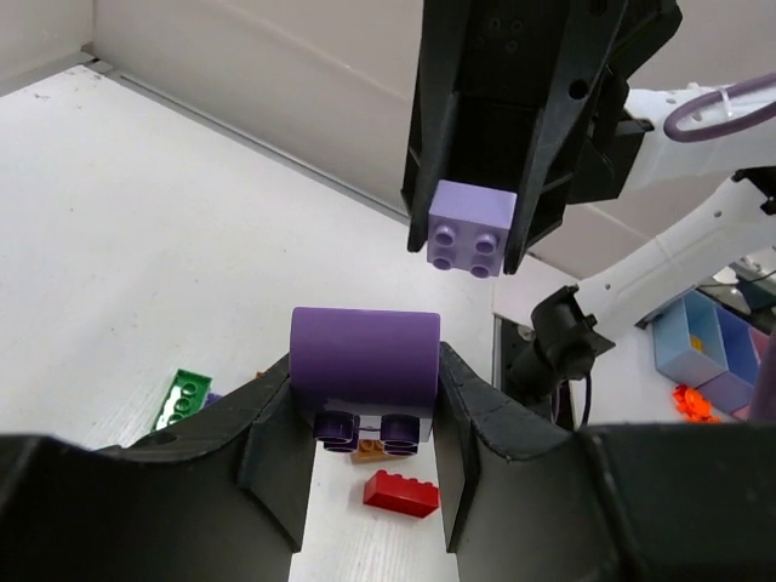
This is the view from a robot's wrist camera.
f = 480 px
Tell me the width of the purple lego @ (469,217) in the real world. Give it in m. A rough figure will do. 0.03 m
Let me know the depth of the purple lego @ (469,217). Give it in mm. 175 mm
